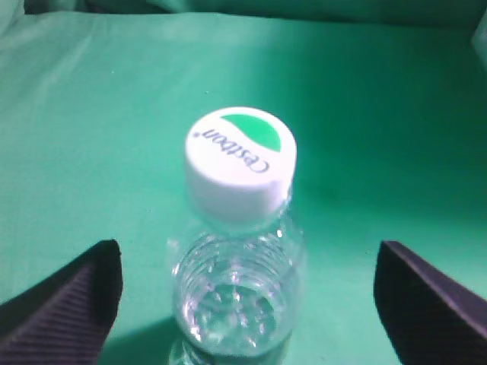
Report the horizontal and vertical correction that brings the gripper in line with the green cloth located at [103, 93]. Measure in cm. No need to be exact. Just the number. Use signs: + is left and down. [16, 0]
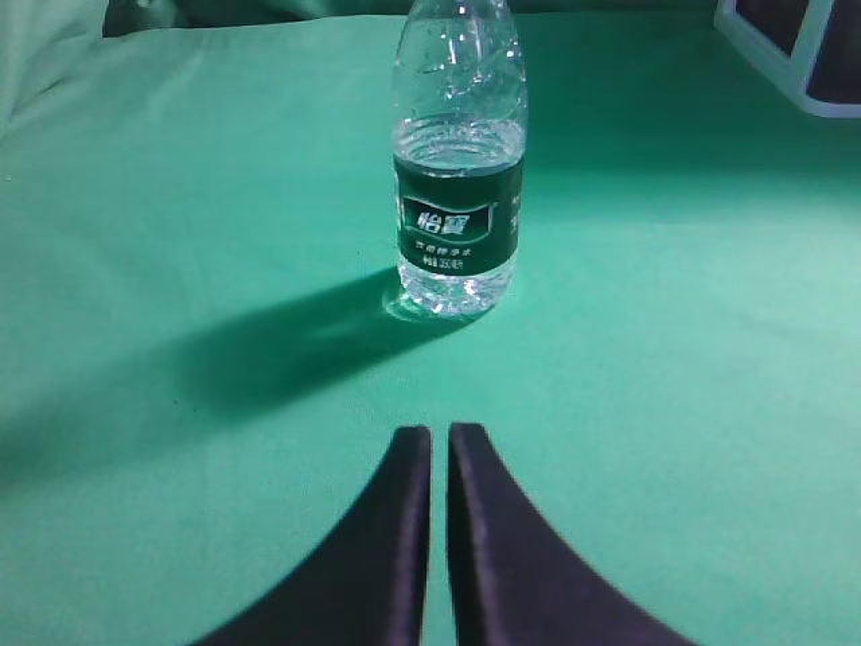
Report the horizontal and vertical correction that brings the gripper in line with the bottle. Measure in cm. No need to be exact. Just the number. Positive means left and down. [-1, -4]
